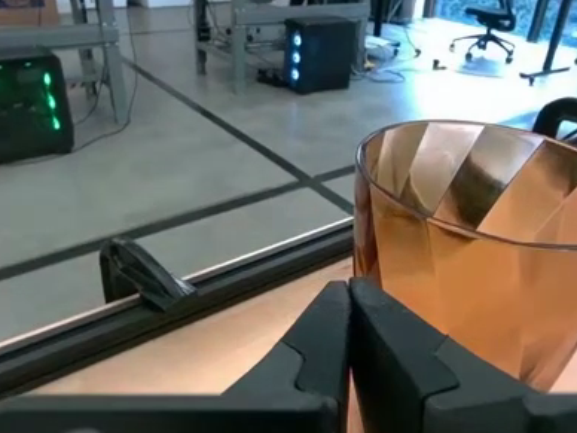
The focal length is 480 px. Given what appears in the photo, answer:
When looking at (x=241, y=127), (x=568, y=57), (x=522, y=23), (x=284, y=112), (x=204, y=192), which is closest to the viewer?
(x=204, y=192)

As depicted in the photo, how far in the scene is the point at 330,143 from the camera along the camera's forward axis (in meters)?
2.83

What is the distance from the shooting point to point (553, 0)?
15.620 feet

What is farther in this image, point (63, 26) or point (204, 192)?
point (63, 26)

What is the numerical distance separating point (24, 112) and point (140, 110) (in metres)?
0.85

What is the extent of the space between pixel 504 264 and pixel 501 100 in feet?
13.27

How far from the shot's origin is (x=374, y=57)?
458.0 centimetres

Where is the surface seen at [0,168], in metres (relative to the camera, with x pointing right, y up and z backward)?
(-1.393, 0.231, -2.353)

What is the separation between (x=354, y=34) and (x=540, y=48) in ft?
8.78

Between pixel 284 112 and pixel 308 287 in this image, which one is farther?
pixel 284 112

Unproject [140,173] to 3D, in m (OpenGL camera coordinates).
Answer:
(-0.727, 0.213, -2.389)

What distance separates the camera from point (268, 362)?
0.07m

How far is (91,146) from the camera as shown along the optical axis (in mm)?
2623

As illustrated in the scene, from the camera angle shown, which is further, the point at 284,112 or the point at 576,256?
the point at 284,112

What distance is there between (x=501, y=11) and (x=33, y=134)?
4.50 m

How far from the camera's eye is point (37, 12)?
2686 millimetres

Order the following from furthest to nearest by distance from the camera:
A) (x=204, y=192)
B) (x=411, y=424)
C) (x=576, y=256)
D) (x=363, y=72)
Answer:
(x=363, y=72), (x=204, y=192), (x=576, y=256), (x=411, y=424)

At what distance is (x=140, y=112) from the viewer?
310.7 cm

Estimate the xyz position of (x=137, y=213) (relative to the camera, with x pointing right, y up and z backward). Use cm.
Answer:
(-63.8, 1.3, -205.8)

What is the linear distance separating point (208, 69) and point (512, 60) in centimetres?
297.1

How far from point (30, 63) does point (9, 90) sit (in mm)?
160

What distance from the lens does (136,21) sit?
5.34 metres

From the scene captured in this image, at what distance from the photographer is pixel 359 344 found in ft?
0.29
